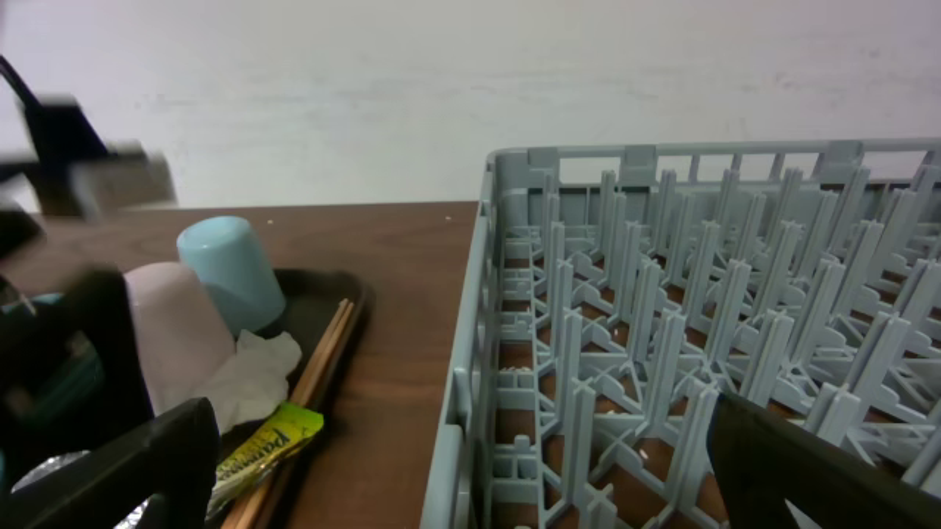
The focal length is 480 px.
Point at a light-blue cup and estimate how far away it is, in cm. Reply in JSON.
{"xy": [221, 250], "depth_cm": 36.5}
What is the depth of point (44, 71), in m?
0.57
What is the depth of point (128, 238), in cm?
58.2
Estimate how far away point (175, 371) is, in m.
0.32
